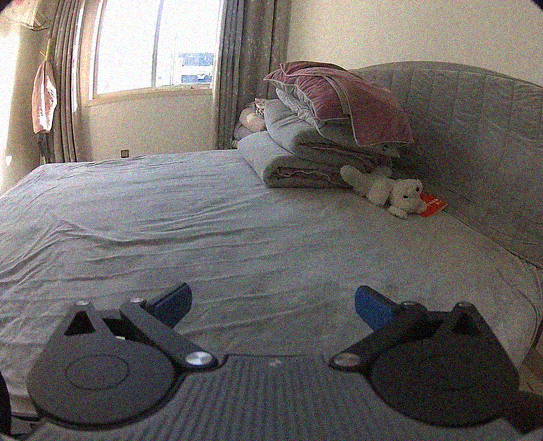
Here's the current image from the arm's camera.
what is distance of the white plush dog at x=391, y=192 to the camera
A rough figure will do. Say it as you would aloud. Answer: Thirty-two inches.
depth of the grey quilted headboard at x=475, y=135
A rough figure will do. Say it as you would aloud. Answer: Twenty-eight inches.
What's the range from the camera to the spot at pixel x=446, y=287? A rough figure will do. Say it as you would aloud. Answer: Eighteen inches.
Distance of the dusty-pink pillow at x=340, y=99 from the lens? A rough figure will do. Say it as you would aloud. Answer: Twenty-nine inches.
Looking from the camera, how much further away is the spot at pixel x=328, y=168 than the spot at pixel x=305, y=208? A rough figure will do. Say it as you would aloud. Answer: Seven inches.
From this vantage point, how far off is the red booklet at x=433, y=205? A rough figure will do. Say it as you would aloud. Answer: Thirty-two inches.
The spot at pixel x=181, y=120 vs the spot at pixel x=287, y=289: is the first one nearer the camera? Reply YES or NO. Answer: NO.
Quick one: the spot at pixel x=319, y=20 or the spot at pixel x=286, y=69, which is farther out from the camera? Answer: The spot at pixel x=319, y=20.
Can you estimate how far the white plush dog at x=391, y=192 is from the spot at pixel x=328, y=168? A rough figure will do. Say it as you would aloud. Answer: Ten inches.
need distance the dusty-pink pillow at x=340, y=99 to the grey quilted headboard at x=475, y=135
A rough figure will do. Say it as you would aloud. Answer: Twenty-three inches.
